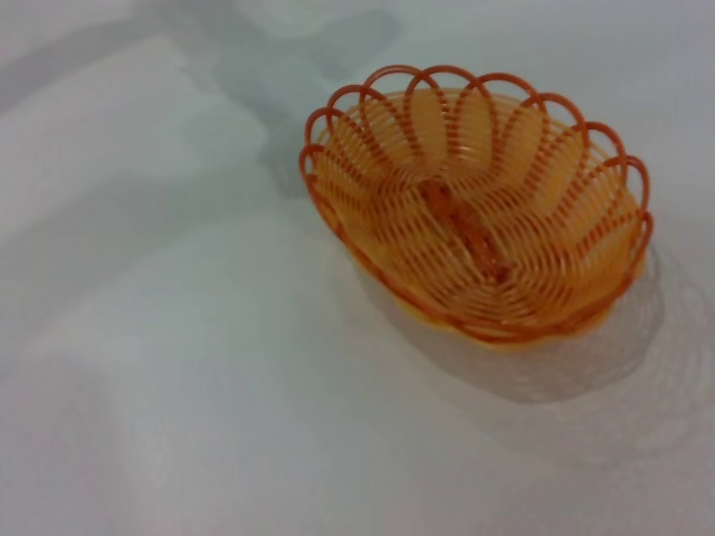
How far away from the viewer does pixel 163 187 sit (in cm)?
40.7

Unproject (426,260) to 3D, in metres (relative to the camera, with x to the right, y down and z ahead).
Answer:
(0.030, -0.005, 0.335)

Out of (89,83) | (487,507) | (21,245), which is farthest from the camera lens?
(89,83)

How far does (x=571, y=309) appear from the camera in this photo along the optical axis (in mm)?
299

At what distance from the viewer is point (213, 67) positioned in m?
0.50

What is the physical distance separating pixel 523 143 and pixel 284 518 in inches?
8.74

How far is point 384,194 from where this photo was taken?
0.36 meters

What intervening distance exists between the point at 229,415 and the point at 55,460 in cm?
7.3

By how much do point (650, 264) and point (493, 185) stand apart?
0.289 feet

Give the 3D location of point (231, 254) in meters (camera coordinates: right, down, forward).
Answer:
(-0.072, -0.009, 0.363)

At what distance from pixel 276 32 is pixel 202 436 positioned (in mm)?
351

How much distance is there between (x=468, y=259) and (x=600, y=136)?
0.462ft

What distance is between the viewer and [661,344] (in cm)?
30.4

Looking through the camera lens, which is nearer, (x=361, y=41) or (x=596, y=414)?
(x=596, y=414)

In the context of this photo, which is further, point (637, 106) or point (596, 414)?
point (637, 106)

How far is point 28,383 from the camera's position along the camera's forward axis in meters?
0.31

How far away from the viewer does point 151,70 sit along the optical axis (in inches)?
19.77

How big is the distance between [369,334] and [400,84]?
217mm

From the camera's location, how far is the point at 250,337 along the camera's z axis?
12.71 inches

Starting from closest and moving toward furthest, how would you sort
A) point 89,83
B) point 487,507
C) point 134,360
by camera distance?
1. point 487,507
2. point 134,360
3. point 89,83

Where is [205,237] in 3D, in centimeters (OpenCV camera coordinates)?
(-8.8, -1.8, 37.4)

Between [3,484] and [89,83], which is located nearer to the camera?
[3,484]

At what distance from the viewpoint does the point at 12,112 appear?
47.6cm
